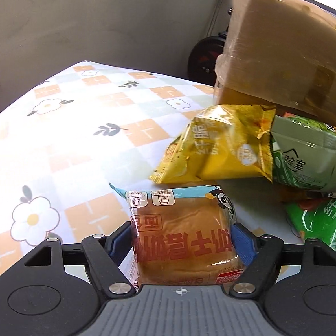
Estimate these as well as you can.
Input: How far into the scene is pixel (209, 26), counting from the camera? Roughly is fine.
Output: ~51 inches.
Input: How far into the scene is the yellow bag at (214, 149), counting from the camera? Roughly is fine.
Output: ~9 inches.
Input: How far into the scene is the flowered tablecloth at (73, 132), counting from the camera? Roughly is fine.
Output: ~12 inches.
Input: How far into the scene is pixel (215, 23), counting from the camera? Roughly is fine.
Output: ~50 inches.
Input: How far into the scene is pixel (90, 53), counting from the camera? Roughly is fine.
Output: ~38 inches.
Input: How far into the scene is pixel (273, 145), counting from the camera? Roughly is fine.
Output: ~7 inches.
